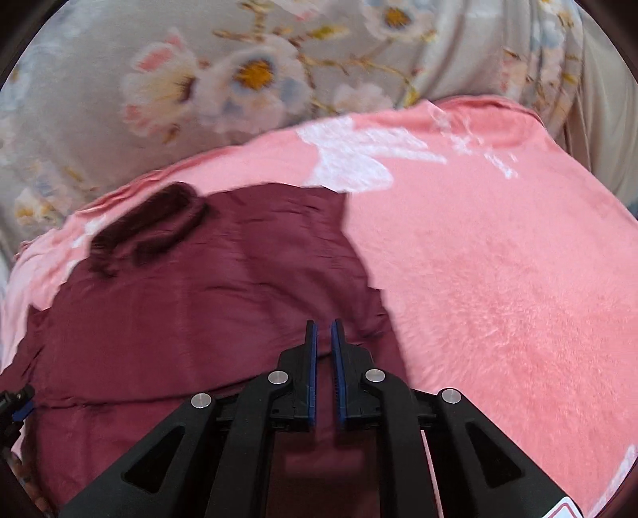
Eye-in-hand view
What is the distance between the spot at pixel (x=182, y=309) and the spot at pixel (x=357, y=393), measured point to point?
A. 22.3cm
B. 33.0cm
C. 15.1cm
C
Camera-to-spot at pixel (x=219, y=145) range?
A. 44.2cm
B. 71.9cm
A
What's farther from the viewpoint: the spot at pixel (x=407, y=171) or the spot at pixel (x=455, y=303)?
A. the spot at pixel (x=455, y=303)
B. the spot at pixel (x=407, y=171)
B
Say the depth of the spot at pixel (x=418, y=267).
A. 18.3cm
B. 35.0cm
A
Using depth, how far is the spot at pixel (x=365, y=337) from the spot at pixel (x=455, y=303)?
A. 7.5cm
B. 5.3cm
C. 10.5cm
A
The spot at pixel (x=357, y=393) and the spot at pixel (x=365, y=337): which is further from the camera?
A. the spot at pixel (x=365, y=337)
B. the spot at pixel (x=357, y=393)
A
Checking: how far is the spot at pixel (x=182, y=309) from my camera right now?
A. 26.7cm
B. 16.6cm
B
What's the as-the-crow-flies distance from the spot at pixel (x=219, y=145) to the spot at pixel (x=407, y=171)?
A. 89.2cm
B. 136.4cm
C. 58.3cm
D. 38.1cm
D
